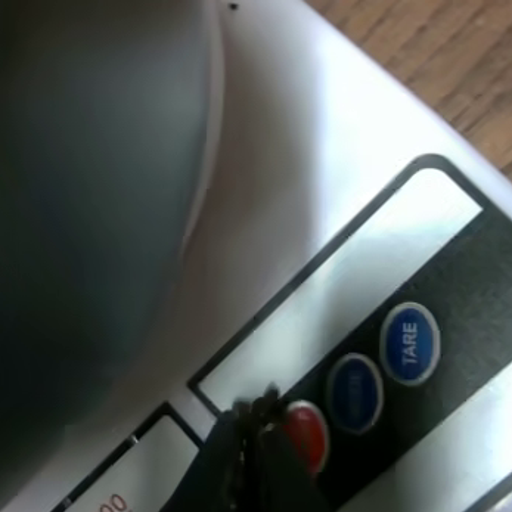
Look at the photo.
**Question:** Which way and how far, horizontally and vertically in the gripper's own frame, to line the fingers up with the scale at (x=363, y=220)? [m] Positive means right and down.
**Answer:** [0.022, -0.039]

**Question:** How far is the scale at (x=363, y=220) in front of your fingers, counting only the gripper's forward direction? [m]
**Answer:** 0.017

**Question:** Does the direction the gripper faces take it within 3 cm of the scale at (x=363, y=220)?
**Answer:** no

